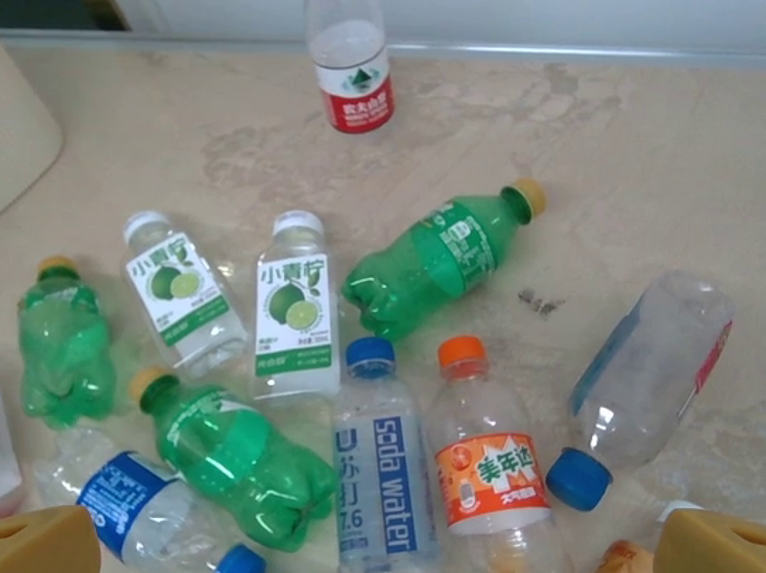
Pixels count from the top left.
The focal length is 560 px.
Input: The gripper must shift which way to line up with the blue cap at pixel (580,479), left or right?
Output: right
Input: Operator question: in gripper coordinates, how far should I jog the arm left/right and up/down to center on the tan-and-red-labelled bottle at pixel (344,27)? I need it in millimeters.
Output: left: 26mm, up: 91mm
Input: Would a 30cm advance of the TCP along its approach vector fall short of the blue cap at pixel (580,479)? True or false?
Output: false
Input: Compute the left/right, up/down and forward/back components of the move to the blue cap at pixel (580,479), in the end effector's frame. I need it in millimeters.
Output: right: 111mm, down: 135mm, forward: 168mm
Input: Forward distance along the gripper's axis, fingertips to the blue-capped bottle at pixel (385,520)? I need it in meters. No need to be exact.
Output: 0.15m
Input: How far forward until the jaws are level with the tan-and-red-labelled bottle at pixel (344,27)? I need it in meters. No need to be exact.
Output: 0.41m
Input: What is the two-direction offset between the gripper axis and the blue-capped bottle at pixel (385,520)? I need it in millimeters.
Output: right: 5mm, down: 147mm
